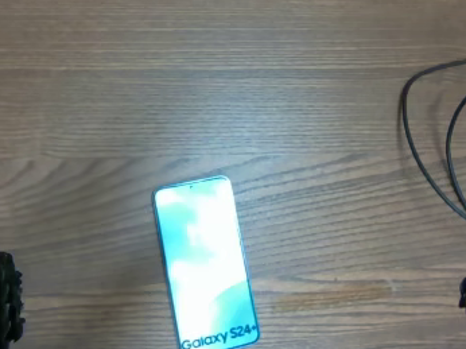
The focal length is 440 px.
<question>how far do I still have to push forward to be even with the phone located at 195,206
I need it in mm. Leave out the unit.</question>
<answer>273</answer>
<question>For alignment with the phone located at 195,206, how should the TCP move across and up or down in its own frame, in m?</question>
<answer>left: 0.034 / down: 0.187</answer>
